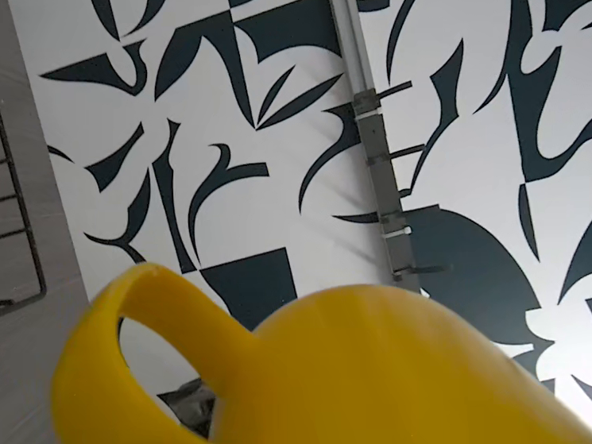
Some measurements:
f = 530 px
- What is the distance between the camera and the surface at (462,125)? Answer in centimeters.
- It's roughly 79.1 cm from the lens.
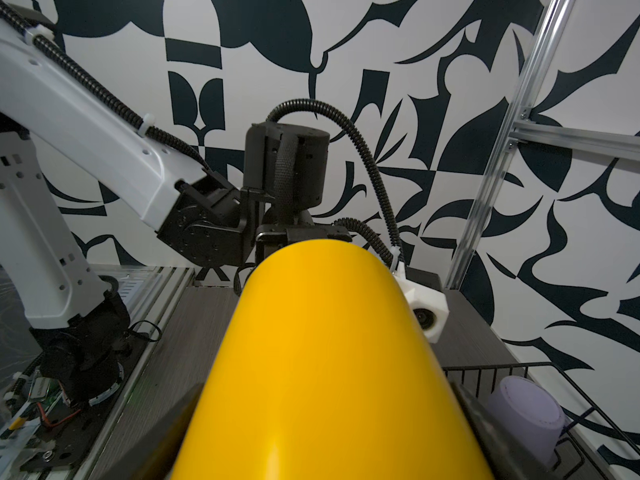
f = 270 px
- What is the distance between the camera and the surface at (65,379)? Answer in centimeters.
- It's roughly 34.4 cm from the lens.
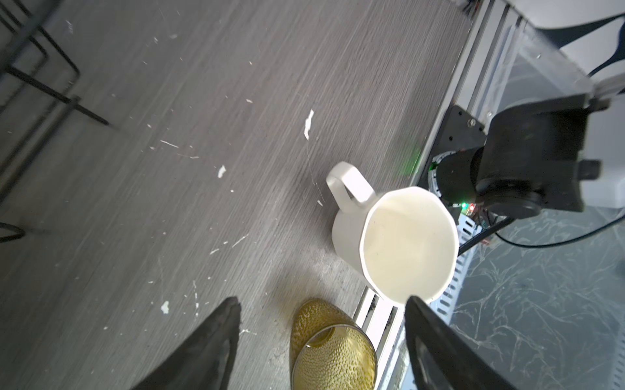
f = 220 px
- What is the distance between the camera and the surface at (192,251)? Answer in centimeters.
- It's roughly 22.4 cm from the lens.
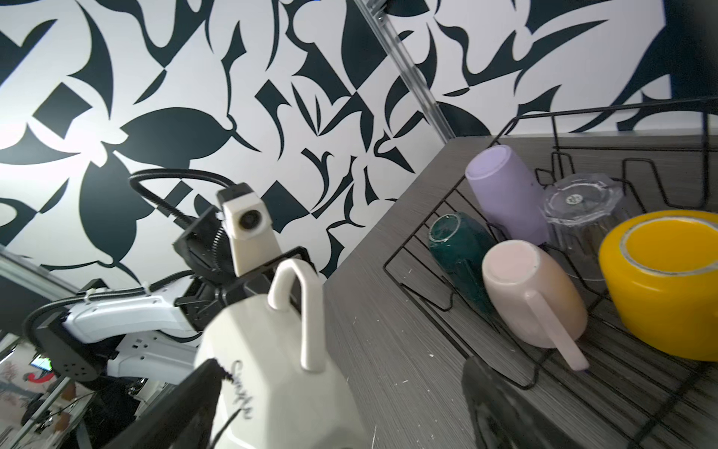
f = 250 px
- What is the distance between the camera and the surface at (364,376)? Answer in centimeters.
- It's roughly 45.8 cm from the lens.
